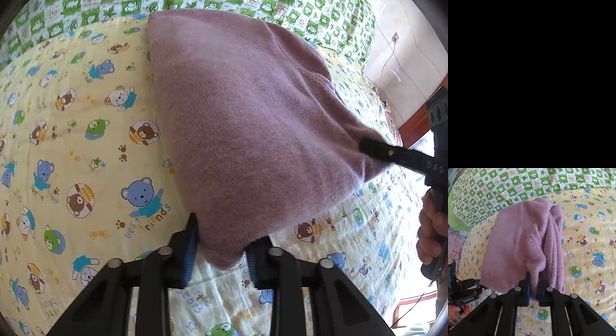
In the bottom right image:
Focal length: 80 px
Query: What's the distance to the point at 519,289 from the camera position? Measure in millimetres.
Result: 76 mm
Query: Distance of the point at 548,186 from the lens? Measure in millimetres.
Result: 252 mm
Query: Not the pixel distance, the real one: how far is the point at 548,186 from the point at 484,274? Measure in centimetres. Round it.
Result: 40 cm
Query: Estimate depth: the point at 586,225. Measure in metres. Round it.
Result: 0.16 m
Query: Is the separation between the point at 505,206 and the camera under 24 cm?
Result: no
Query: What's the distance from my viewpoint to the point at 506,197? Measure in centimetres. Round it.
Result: 31 cm
